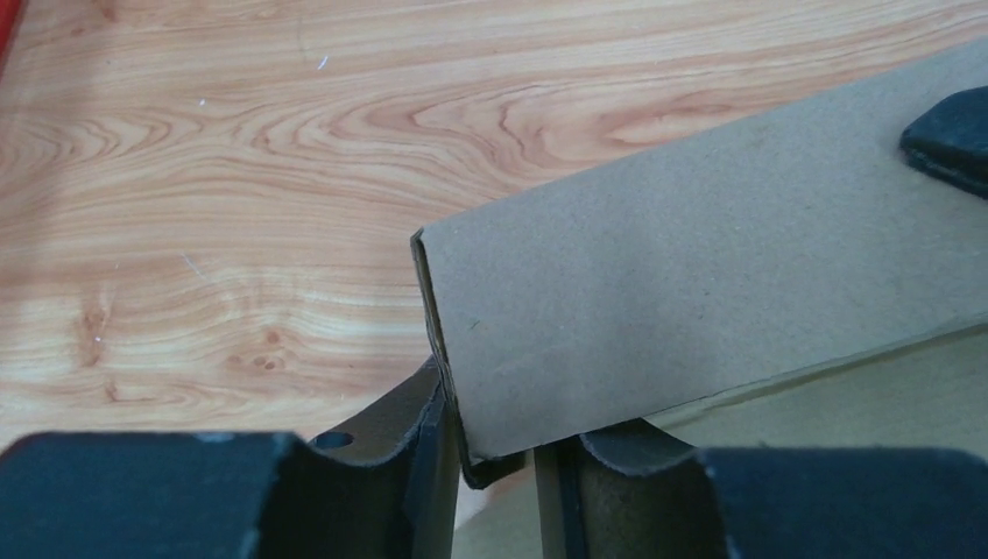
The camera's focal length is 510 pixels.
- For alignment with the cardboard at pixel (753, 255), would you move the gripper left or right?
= right
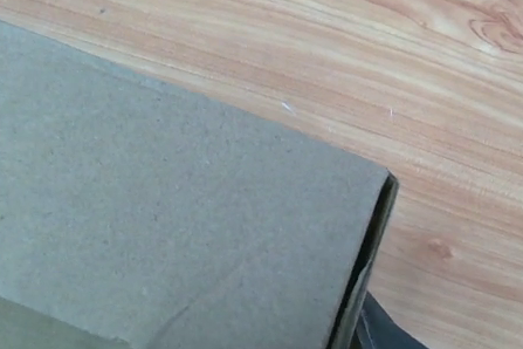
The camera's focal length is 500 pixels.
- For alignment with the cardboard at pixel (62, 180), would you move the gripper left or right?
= left
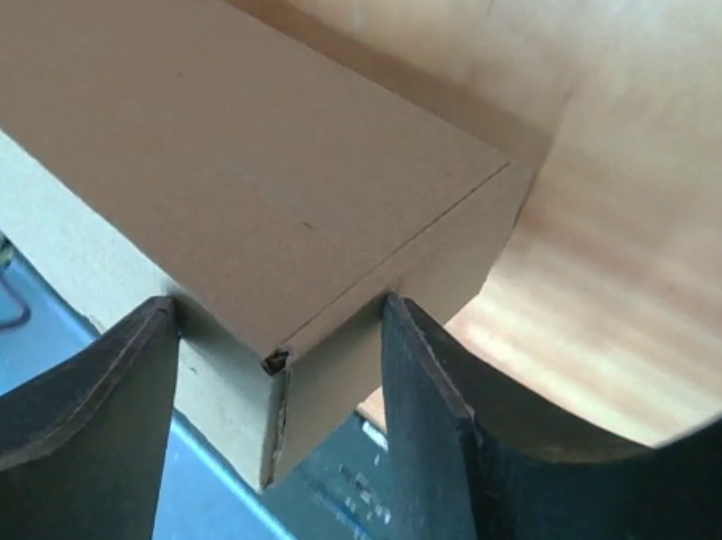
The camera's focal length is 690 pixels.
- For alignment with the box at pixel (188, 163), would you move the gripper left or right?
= left
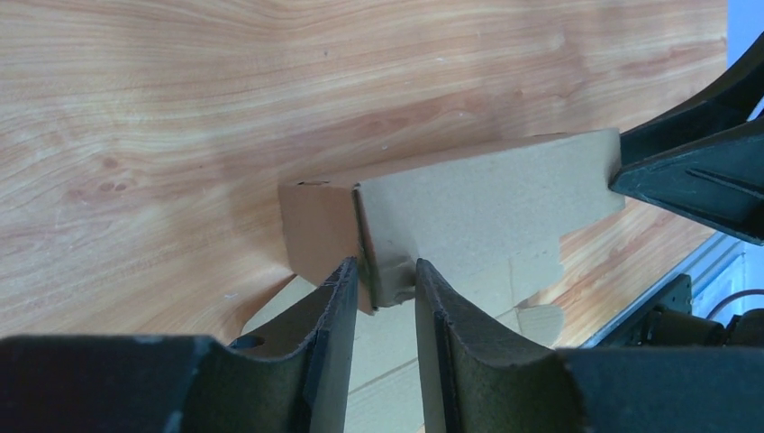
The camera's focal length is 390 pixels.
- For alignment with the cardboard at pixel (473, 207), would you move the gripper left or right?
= right
